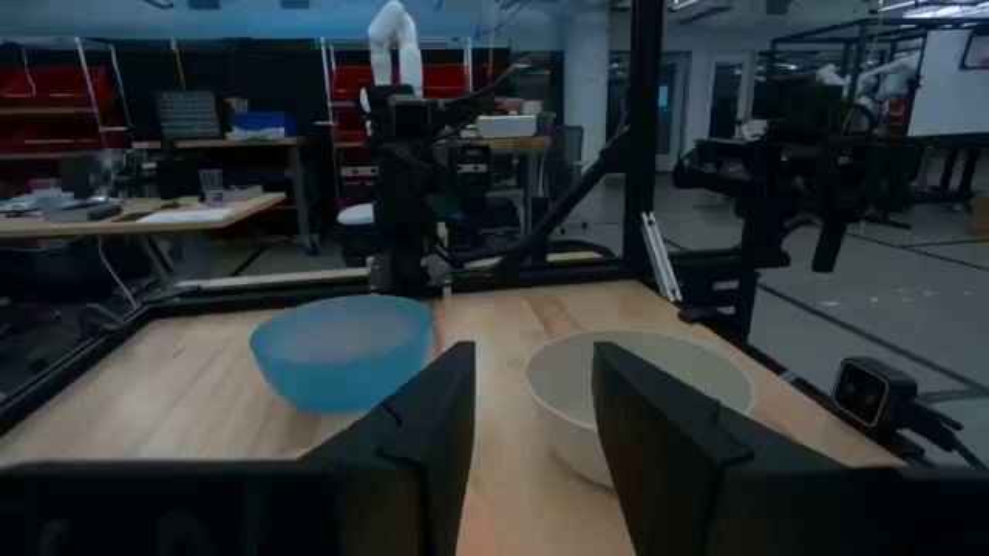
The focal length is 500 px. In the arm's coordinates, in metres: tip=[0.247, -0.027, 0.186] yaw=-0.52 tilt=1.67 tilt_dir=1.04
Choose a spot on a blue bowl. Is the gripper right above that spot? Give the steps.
Blue bowl: at (359, 368)
Where the gripper would land: below the picture
Gap right in the picture ≈ -0.126 m
Gap up in the picture ≈ 0.272 m
Picture right, in the arm's axes = (cos(yaw), sin(yaw)) = (cos(-0.52), sin(-0.52)) = (0.868, -0.497)
Picture up, in the arm's axes = (-sin(yaw), cos(yaw)) = (0.497, 0.868)
Move = gap right * picture right + gap up * picture up = -0.126 * (0.868, -0.497) + 0.272 * (0.497, 0.868) = (0.026, 0.299) m
Goal = tip + move = (0.247, -0.027) + (0.026, 0.299) = (0.273, 0.272) m
Distance to move = sqrt(0.026^2 + 0.299^2) = 0.300 m
Lined up (within 0.02 m)? 0.300 >= 0.02, so no
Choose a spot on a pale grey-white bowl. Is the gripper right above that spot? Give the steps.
Pale grey-white bowl: at (558, 371)
Where the gripper would land: below the picture
Gap right in the picture ≈ 0.039 m
Gap up in the picture ≈ 0.312 m
Picture right, in the arm's axes = (cos(yaw), sin(yaw)) = (cos(-0.52), sin(-0.52)) = (0.868, -0.497)
Picture up, in the arm's axes = (-sin(yaw), cos(yaw)) = (0.497, 0.868)
Move = gap right * picture right + gap up * picture up = 0.039 * (0.868, -0.497) + 0.312 * (0.497, 0.868) = (0.189, 0.251) m
Goal = tip + move = (0.247, -0.027) + (0.189, 0.251) = (0.436, 0.224) m
Distance to move = sqrt(0.189^2 + 0.251^2) = 0.314 m
Lined up (within 0.02 m)? 0.314 >= 0.02, so no
